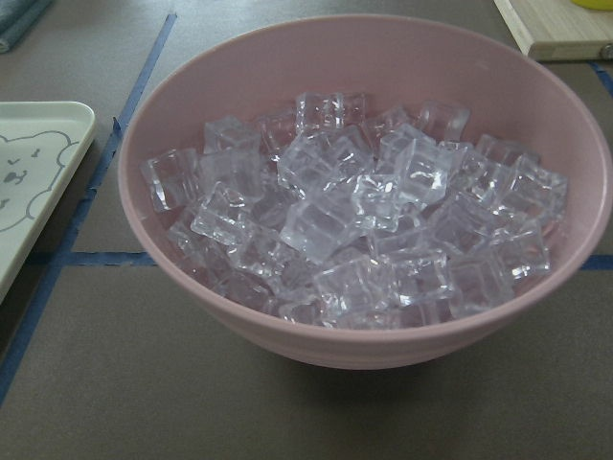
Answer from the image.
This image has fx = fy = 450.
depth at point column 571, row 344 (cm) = 23
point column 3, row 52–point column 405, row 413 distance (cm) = 50
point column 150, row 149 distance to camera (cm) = 21
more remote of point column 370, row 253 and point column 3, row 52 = point column 3, row 52
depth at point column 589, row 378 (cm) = 21
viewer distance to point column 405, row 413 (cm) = 21
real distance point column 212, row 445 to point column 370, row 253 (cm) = 11
